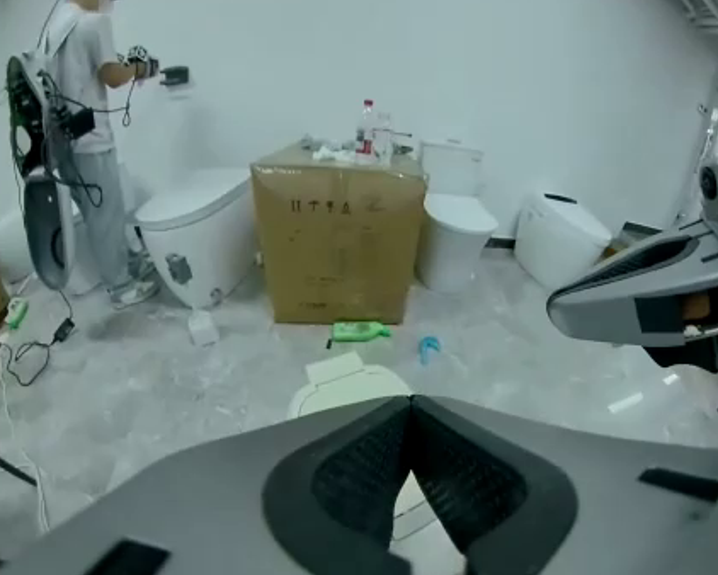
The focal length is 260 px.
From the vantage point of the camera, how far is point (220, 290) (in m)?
1.21

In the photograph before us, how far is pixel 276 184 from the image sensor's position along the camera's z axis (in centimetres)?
77.6

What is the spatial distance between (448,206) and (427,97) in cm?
69.5

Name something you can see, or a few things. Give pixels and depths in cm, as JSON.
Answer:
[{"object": "green bottle", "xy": [361, 332], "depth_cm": 106.8}, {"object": "cardboard box", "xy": [339, 233], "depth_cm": 85.4}]

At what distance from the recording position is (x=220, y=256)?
45.17 inches

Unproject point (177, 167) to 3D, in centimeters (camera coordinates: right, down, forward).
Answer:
(-124.1, -76.9, 150.7)

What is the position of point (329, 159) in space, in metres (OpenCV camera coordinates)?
(-0.127, -0.494, 0.943)

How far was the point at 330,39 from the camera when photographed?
1.08 meters

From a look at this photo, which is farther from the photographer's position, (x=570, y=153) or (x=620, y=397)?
(x=570, y=153)

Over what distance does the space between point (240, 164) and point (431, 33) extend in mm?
1377

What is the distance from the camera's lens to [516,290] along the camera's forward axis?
1.37 metres

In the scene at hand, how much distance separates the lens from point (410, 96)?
49.15 inches

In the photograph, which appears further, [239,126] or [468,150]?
[239,126]

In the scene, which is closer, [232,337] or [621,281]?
[621,281]

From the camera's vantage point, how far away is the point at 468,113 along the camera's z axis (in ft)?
4.17

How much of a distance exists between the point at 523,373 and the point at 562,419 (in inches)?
9.57

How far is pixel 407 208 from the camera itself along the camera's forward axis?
31.59 inches

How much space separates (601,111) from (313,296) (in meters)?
2.29
